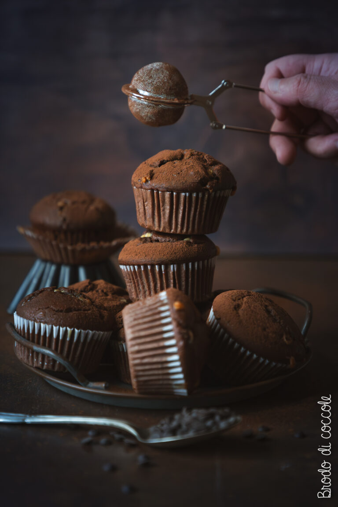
the metal tongs arm near column 222, row 126 depth from viewpoint (centimetres): 54
